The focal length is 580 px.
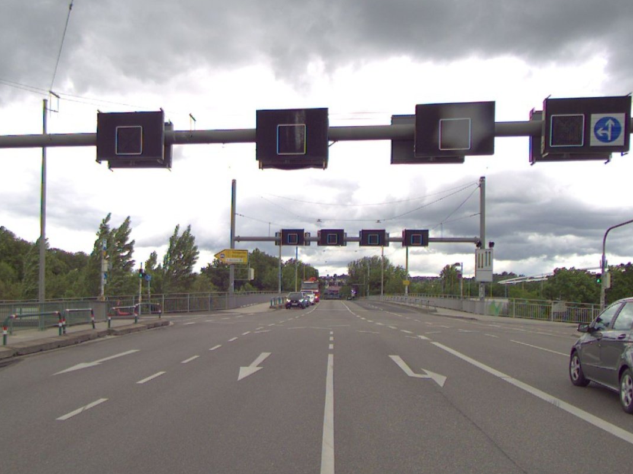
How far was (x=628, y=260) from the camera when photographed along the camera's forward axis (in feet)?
150

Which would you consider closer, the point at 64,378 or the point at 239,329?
the point at 64,378

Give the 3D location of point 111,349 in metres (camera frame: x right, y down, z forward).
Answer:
(-5.33, 2.82, 14.50)

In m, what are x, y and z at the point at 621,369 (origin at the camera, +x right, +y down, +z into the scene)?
(4.16, 1.78, 8.69)

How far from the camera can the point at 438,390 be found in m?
9.23

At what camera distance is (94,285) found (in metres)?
46.2

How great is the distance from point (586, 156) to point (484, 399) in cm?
898

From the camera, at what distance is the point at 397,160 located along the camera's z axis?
15.7 meters

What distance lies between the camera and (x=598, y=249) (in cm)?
4002

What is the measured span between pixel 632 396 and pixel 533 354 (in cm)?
815

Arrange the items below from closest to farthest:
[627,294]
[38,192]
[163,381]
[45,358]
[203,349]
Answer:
1. [163,381]
2. [45,358]
3. [203,349]
4. [38,192]
5. [627,294]

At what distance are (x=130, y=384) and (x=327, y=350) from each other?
6.85 m

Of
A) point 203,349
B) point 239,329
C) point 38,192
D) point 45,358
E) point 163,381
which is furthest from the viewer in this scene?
point 38,192

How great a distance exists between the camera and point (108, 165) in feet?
52.1

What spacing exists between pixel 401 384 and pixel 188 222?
34.6m

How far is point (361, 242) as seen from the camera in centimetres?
4767

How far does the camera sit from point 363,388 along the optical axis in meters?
9.30

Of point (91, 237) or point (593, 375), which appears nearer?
point (593, 375)

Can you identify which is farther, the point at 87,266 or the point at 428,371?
the point at 87,266

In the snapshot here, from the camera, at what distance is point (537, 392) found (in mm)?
9588

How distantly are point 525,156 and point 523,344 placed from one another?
6464mm

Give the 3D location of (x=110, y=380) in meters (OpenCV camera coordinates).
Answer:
(-3.57, 2.38, 9.65)

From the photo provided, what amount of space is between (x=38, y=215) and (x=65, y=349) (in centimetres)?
1827
